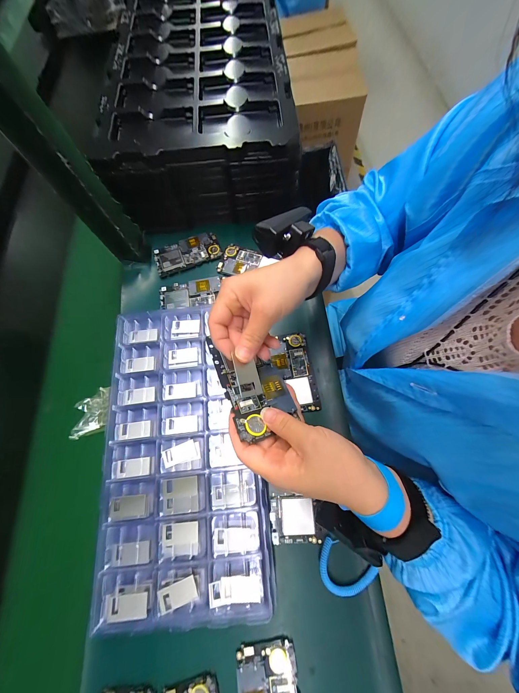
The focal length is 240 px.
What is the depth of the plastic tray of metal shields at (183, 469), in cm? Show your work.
Edge pixels: (185, 307), (185, 628)
Actual size ≈ 44.0 cm
Apparent size = 628 - 307 = 321 px
Distance = focal length * actual size / apparent size = 240 * 44.0 / 321 = 32.9 cm
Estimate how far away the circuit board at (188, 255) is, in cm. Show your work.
Edge pixels: (156, 265), (219, 243)
Actual size ≈ 12.9 cm
Apparent size = sqrt((219 - 156)^2 + (265 - 243)^2) = 67 px
Distance = focal length * actual size / apparent size = 240 * 12.9 / 67 = 46.2 cm
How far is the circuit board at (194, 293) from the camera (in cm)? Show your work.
Edge pixels: (159, 296), (219, 290)
Actual size ≈ 10.9 cm
Apparent size = sqrt((219 - 159)^2 + (296 - 290)^2) = 60 px
Distance = focal length * actual size / apparent size = 240 * 10.9 / 60 = 43.6 cm
